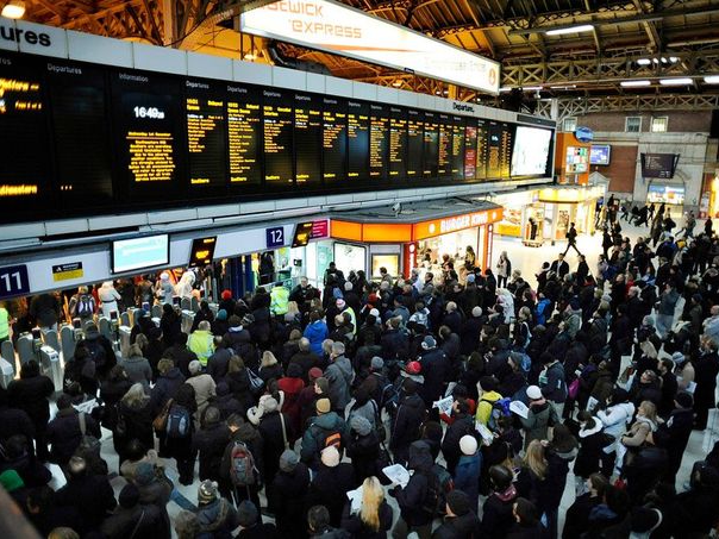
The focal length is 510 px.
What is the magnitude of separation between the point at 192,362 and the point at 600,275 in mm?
12121

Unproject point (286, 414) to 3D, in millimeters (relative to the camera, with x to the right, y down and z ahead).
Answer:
(-987, 1958, 6875)

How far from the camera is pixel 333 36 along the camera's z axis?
480 inches

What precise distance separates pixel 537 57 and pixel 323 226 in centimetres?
1494

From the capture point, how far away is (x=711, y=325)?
928 cm

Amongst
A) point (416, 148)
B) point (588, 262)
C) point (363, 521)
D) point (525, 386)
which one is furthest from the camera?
point (588, 262)

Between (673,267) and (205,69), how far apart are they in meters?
12.0

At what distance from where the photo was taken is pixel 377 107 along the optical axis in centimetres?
1370

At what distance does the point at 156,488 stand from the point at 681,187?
43.2m

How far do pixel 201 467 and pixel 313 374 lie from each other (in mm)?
1809

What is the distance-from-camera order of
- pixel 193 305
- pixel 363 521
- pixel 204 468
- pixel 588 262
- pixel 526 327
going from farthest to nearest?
pixel 588 262, pixel 193 305, pixel 526 327, pixel 204 468, pixel 363 521

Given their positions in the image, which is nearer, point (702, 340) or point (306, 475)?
point (306, 475)

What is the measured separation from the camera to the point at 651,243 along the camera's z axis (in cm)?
2485

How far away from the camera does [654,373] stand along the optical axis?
6829mm

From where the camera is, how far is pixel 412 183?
15.5 meters

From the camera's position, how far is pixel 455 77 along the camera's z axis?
1712 cm

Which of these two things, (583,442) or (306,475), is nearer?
(306,475)

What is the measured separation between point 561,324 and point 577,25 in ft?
33.0

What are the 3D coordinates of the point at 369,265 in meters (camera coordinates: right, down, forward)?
(0.28, -0.10, 14.17)

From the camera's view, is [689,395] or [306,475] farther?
[689,395]

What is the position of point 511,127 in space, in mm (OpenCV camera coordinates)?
(6294, -5875, 21037)

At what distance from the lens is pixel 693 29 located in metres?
18.2

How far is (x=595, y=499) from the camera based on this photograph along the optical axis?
4.67 metres
